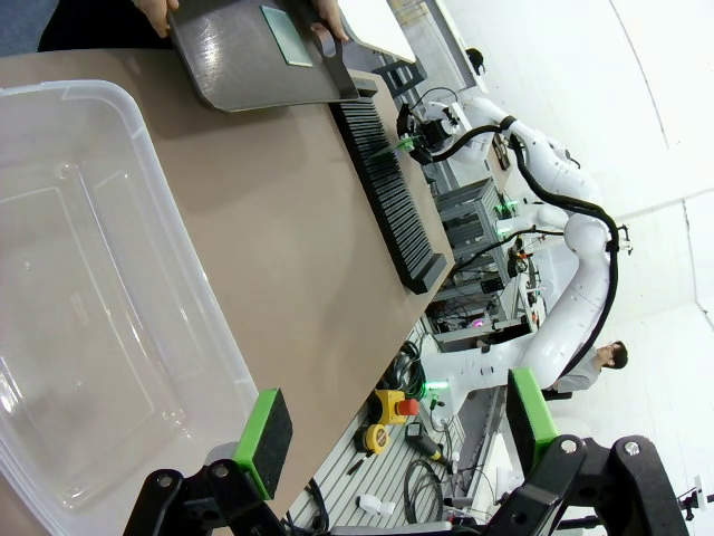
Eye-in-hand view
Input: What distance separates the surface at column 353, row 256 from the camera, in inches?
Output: approximately 28.0 in
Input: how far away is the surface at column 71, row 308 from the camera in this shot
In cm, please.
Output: approximately 29.1 cm
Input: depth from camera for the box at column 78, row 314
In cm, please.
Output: approximately 29.5 cm
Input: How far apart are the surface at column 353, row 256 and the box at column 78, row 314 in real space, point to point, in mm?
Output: approximately 484 mm
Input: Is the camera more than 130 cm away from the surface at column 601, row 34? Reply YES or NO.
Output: YES
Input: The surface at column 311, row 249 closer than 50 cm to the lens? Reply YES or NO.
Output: NO
